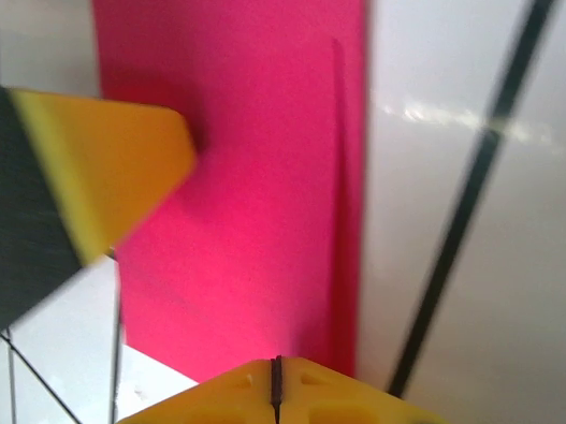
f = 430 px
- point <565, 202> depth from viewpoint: 6.9 centimetres
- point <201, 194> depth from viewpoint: 11.8 centimetres
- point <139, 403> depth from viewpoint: 15.8 centimetres
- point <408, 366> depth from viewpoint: 9.0 centimetres
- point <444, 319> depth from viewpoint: 8.4 centimetres
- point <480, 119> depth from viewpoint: 7.4 centimetres
